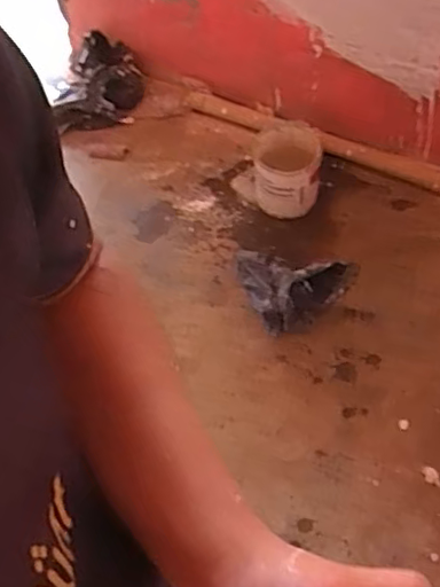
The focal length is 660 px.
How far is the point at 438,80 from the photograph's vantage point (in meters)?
1.678

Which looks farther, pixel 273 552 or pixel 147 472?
pixel 147 472

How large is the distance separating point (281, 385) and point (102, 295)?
4.032 feet

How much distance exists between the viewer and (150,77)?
2.176 metres

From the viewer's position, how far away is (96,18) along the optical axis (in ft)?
6.863

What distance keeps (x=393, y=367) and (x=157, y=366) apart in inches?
52.01

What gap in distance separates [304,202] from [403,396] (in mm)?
616

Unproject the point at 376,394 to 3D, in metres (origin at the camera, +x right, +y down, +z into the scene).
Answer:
(0.381, 0.247, 1.573)

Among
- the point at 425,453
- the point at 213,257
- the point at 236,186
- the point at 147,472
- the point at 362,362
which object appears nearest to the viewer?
the point at 147,472

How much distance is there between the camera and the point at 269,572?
1.032 feet

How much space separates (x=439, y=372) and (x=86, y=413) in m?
1.364

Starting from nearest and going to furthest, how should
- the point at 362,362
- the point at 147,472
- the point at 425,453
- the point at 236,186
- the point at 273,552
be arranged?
1. the point at 273,552
2. the point at 147,472
3. the point at 425,453
4. the point at 362,362
5. the point at 236,186

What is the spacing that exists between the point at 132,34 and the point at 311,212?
0.805 m

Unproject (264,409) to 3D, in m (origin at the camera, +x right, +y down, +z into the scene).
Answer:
(0.107, 0.279, 1.578)

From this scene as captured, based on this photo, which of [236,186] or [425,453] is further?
[236,186]

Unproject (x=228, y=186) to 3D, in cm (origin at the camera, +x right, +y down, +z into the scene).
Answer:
(2.8, -32.1, 196.9)

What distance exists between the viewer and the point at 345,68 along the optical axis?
1829 millimetres

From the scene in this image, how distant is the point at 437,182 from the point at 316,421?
2.721 feet

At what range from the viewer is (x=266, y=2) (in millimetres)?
1795

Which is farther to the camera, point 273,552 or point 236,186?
point 236,186

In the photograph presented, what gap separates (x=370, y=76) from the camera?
1779 millimetres

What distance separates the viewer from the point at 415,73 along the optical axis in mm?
1711

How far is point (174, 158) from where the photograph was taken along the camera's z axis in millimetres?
2010
